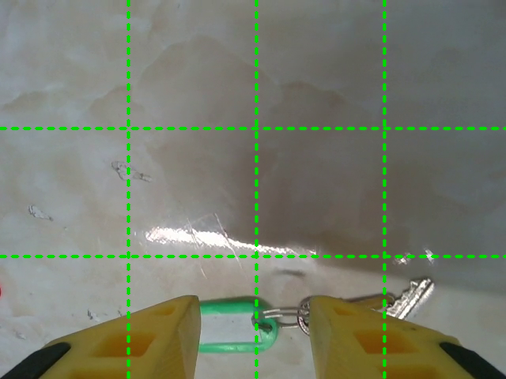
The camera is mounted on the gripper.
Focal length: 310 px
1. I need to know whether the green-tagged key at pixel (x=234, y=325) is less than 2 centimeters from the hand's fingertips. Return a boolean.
False
